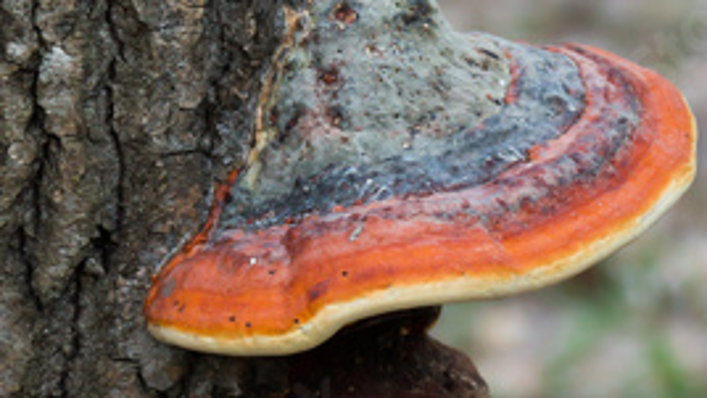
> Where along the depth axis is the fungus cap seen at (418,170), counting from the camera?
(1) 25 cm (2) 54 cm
2
